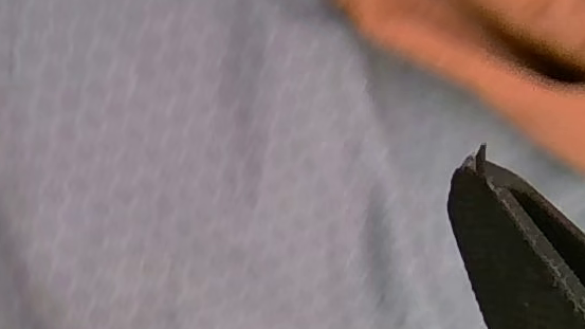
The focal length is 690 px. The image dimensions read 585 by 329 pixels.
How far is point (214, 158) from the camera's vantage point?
0.218 meters

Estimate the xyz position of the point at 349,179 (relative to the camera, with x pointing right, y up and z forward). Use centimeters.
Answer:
(1.8, -0.5, 24.4)

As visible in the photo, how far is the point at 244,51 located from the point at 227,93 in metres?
0.015

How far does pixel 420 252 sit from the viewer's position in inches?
10.33

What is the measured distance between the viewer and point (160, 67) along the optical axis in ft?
0.682

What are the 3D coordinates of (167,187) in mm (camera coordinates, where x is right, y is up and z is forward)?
(-39, -7, 211)

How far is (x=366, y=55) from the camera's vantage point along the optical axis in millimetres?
245

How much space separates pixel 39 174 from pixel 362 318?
126 mm

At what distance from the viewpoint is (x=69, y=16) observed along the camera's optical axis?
0.641 feet

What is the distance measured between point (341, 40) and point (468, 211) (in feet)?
0.417

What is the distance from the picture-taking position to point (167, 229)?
0.212m

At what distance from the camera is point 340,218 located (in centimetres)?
24.4

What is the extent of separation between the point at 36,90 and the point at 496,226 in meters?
0.135

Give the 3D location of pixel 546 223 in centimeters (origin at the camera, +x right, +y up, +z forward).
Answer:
(3.6, -0.9, 11.1)

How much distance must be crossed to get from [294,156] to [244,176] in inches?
0.75

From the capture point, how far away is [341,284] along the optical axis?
9.70 inches

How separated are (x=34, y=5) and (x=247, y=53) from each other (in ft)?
0.222

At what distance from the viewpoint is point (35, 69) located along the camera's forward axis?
0.631 ft
